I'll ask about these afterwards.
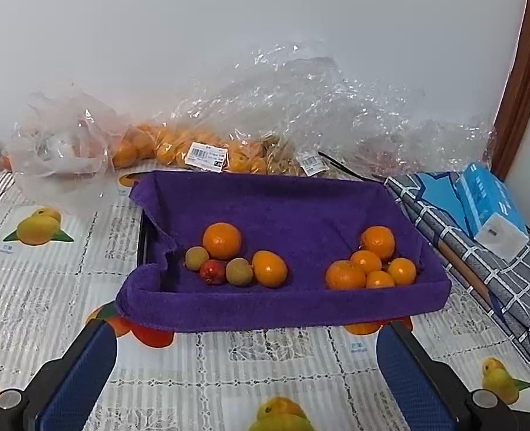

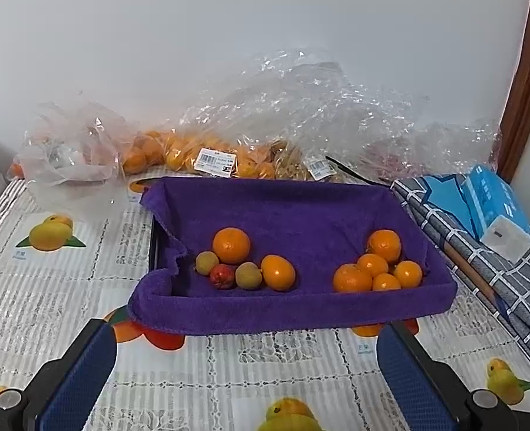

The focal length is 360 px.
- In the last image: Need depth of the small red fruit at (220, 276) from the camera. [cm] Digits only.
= 35.2
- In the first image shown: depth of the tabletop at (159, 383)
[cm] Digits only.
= 25.9
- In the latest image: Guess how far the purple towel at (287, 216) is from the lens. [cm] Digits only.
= 48.3
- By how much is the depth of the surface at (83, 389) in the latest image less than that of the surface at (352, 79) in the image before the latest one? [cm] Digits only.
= 52.5
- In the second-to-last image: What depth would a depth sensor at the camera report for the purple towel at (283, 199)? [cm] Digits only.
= 49.1
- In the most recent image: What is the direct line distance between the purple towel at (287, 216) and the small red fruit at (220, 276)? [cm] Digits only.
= 16.1
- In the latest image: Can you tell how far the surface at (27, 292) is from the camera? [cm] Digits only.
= 31.1
